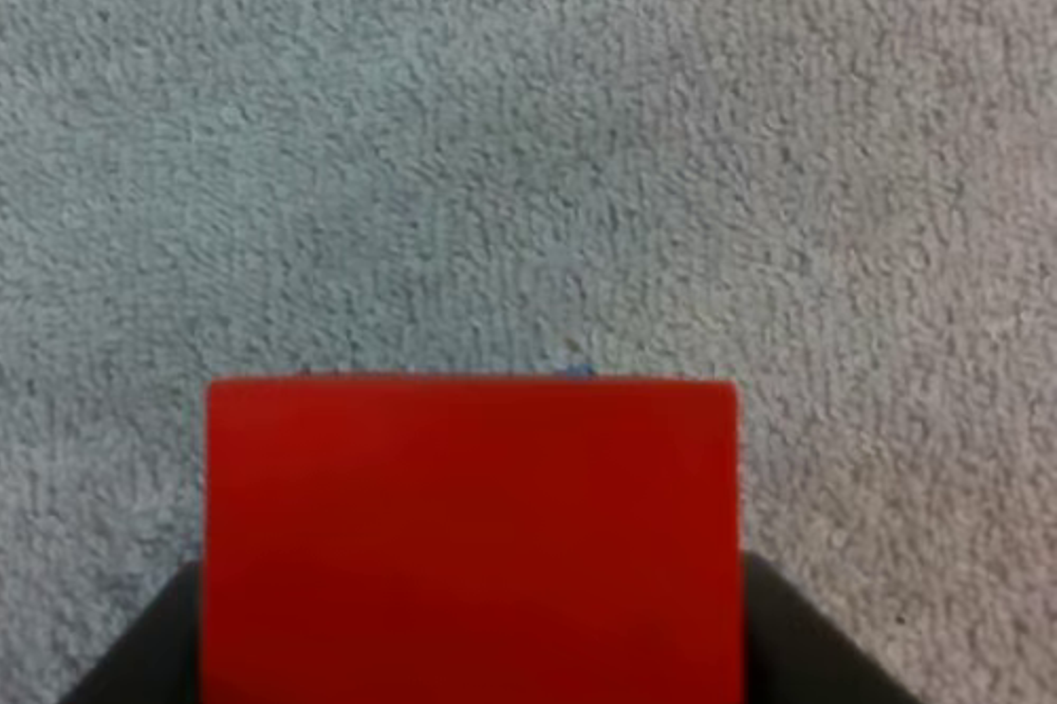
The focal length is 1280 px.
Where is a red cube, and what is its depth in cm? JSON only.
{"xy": [470, 567], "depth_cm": 9.1}
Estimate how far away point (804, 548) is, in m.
0.176
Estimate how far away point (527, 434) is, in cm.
9.2
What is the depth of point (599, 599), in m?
0.091
